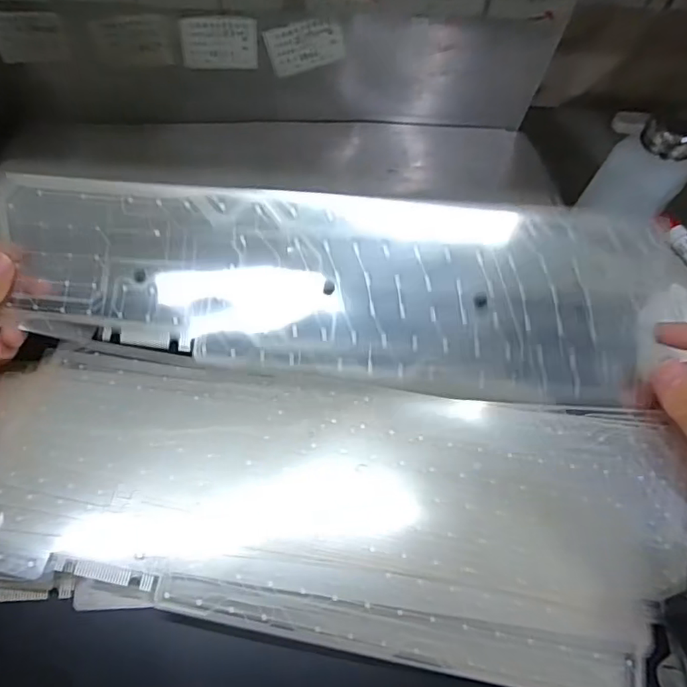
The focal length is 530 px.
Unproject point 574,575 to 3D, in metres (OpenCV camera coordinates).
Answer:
(0.135, 0.138, 0.323)

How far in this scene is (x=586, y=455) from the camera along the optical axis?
34.8 cm

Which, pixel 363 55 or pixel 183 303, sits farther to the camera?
pixel 363 55

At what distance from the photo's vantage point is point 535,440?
1.158 ft

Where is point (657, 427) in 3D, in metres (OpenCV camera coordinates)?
(0.187, 0.053, 0.344)

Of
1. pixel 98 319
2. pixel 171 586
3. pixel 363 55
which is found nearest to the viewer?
pixel 171 586

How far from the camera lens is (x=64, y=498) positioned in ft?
0.983

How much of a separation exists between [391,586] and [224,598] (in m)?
0.096

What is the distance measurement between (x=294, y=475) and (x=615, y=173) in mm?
345

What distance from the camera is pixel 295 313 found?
0.343 meters

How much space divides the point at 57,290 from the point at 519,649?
363 mm

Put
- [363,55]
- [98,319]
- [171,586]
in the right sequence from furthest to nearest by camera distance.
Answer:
[363,55] > [98,319] > [171,586]

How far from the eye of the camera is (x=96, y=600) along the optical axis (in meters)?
0.293

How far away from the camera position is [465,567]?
0.312 m

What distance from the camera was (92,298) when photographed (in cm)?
34.4

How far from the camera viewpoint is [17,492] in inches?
11.75

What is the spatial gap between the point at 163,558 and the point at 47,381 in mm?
150

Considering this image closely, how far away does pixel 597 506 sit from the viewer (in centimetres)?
34.1

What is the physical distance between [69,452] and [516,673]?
0.295 m

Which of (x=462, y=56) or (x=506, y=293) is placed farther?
(x=462, y=56)

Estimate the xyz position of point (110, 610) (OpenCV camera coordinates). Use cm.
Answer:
(-14.0, 16.1, 29.3)

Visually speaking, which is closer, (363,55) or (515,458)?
(515,458)

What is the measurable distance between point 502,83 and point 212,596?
46.0 cm
